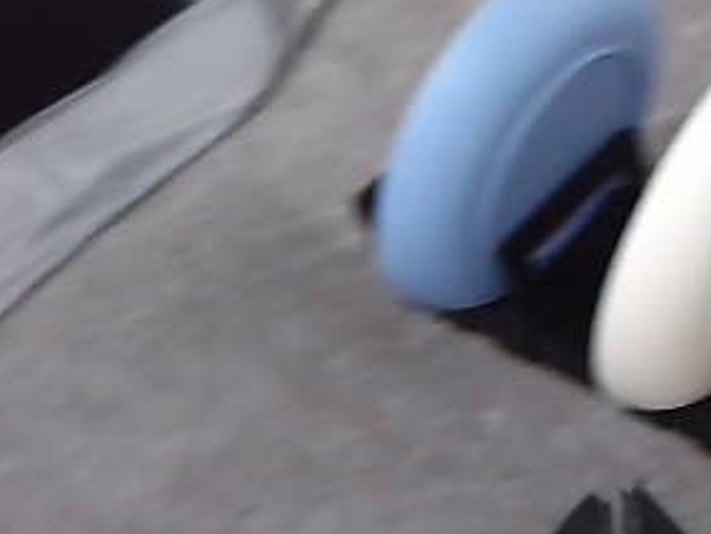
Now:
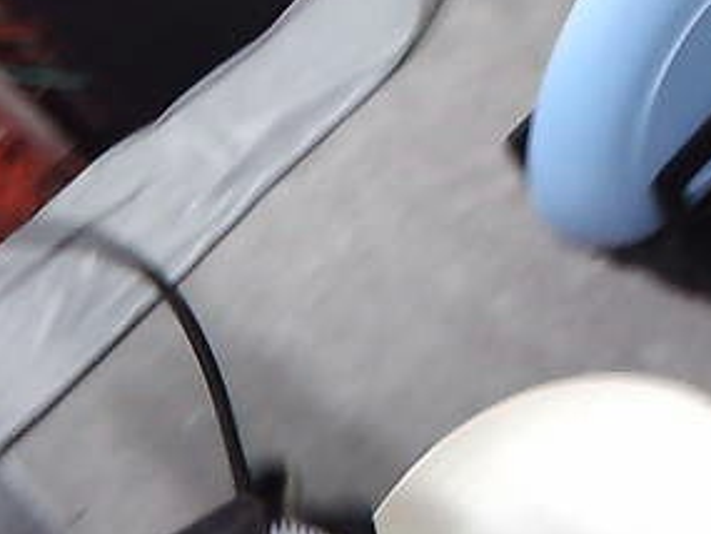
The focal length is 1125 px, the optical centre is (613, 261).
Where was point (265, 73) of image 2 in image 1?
[104, 114]
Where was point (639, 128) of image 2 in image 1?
[486, 196]
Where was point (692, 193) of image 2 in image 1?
[535, 262]
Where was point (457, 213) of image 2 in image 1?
[298, 268]
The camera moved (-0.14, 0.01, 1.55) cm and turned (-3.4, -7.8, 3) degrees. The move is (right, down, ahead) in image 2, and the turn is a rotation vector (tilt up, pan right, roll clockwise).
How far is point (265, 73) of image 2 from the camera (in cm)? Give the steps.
Same point in image 1: (104, 114)
Lens distortion: small
With the camera's turn undone = (104, 114) rotated by (3.4, 7.8, -3) degrees = (267, 77)
Parallax in y = 77 - 73 = 4 px, too small to triangulate
Depth ≈ 89.8 cm
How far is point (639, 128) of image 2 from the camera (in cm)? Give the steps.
Same point in image 1: (486, 196)
Lens distortion: small
With the camera's turn undone = (486, 196) rotated by (3.4, 7.8, -3) degrees = (634, 132)
Parallax in x = 634 - 639 = -5 px, too small to triangulate
Depth ≈ 48.6 cm
